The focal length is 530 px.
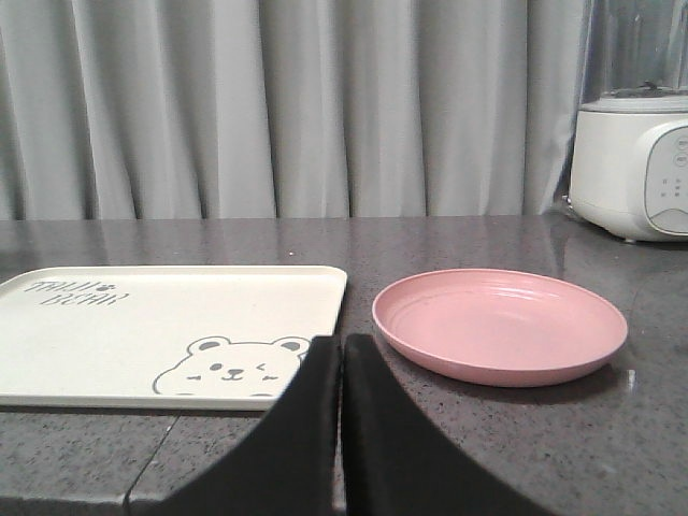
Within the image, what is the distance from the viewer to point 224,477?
65 mm

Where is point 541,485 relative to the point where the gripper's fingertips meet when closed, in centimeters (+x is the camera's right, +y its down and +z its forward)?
(10.6, 10.1, 16.8)

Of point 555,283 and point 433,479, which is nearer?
point 433,479

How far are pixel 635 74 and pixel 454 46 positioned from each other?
25.7cm

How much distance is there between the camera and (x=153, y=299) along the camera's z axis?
21.75 inches

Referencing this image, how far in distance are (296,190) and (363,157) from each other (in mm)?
128

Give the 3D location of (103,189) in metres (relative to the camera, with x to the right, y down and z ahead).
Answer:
(-0.413, -0.089, 0.927)

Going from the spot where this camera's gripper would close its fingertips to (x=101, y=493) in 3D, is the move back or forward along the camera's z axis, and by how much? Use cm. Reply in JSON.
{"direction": "forward", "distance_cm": 17.4}

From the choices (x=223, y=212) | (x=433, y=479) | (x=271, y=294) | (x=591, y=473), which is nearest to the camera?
(x=433, y=479)

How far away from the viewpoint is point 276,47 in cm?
84.5

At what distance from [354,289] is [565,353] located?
0.751 ft

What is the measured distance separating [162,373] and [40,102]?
0.694 m

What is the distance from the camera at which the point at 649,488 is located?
0.929 ft

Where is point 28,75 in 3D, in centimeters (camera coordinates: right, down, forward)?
(-51.4, -27.1, 87.9)

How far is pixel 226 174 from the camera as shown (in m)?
0.895

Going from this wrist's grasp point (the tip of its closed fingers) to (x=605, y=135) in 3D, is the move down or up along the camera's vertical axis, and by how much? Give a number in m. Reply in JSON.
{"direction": "up", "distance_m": 0.164}

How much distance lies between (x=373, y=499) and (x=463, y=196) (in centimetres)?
84.5

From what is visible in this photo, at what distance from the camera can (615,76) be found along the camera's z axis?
75.8 cm

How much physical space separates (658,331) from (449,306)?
0.172m

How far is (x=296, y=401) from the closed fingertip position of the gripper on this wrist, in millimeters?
35

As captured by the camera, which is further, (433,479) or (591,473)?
(591,473)

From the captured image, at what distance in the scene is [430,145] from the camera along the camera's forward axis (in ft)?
2.839

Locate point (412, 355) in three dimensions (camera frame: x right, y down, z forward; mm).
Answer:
(50, 82, 384)

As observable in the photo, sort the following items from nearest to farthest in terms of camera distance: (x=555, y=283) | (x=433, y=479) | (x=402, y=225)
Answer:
(x=433, y=479), (x=555, y=283), (x=402, y=225)

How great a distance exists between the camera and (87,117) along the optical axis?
911 mm

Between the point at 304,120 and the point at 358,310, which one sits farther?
the point at 304,120

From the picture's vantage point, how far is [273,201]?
0.901 m
